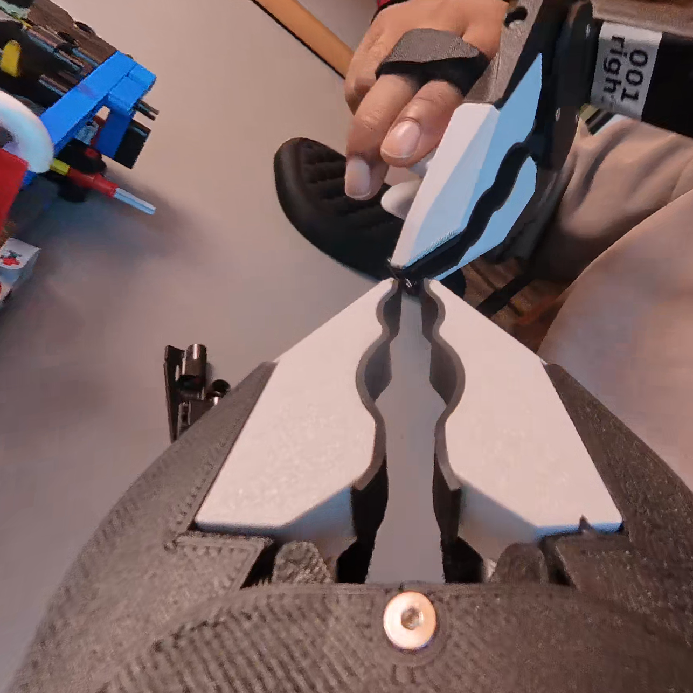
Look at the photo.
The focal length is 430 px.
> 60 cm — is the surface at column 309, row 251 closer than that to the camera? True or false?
True
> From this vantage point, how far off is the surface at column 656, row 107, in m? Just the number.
0.177
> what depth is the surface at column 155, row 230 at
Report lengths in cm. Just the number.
22.0
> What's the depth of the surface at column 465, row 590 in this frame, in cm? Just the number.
5.3
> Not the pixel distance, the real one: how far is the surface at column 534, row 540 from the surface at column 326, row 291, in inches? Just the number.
8.9
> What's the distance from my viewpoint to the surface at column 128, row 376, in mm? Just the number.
172
